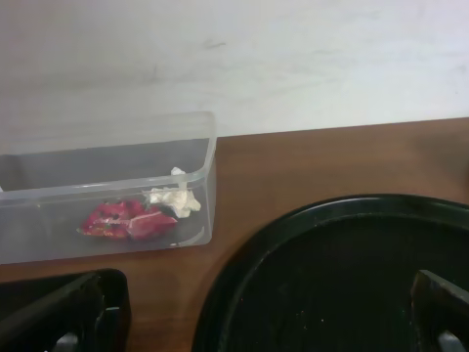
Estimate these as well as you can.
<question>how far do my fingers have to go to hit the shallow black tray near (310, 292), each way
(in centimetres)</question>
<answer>4.7 centimetres right, then 15.1 centimetres down, then 14.3 centimetres forward</answer>
